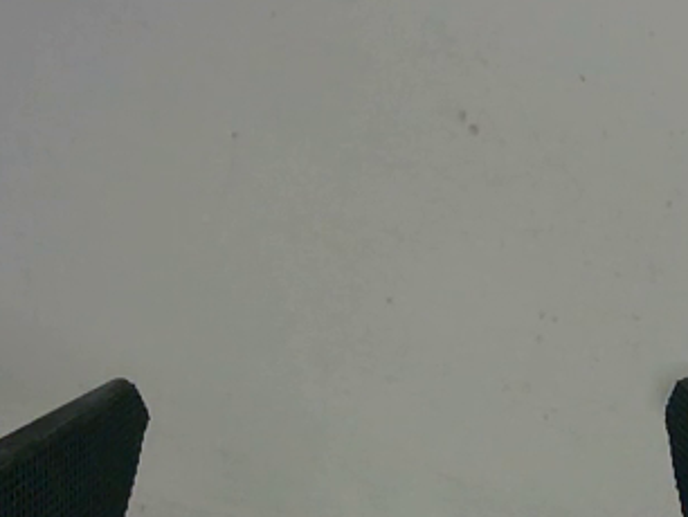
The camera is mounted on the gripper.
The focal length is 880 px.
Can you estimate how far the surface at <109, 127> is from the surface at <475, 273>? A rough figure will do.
My estimate is 21 centimetres.
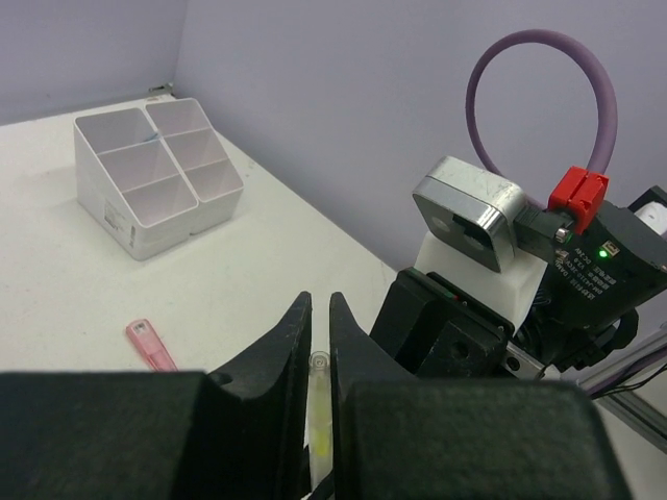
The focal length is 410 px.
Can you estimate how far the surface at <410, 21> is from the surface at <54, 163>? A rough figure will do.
My estimate is 58 centimetres.
